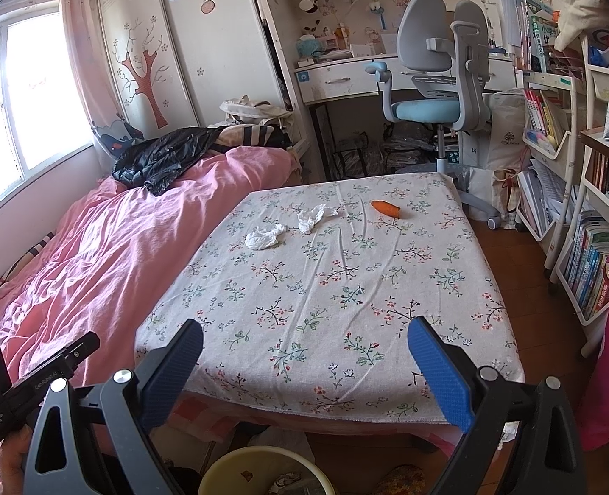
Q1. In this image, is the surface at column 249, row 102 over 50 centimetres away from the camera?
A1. yes

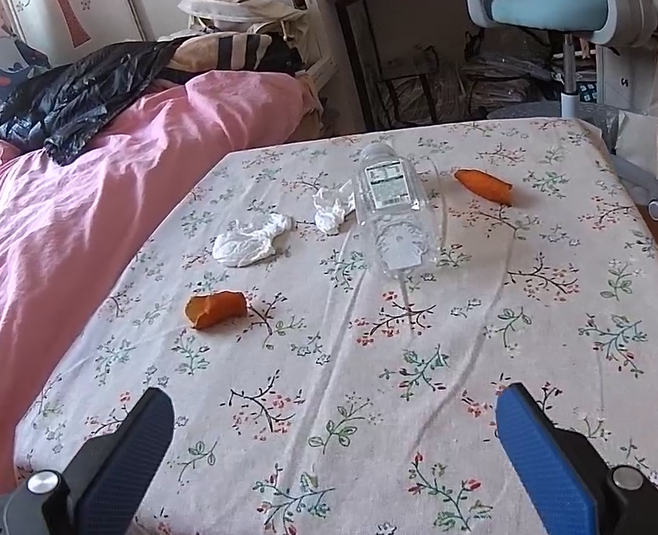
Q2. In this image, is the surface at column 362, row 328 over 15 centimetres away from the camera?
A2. yes

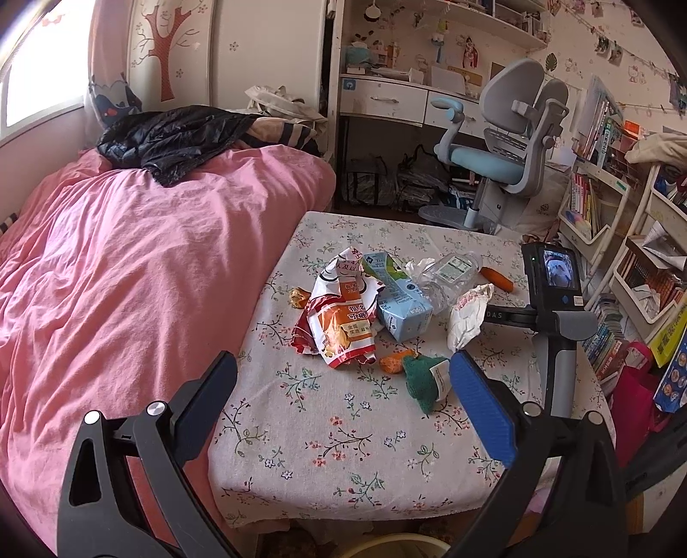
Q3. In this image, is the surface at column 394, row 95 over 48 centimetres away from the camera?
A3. yes

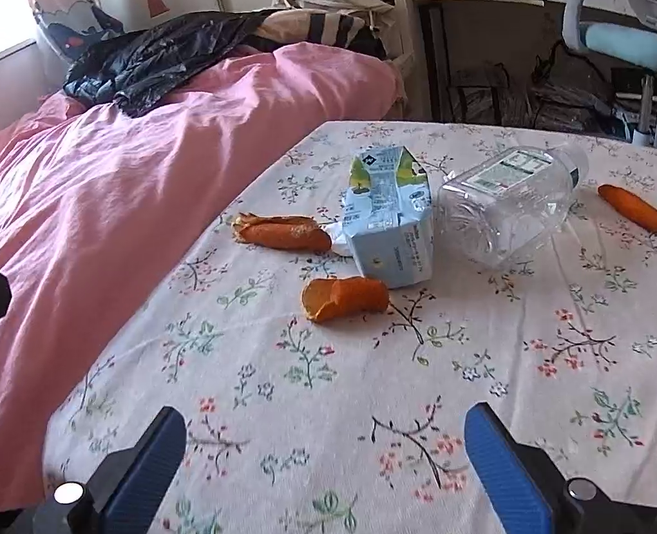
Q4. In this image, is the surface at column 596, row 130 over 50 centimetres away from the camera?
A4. yes

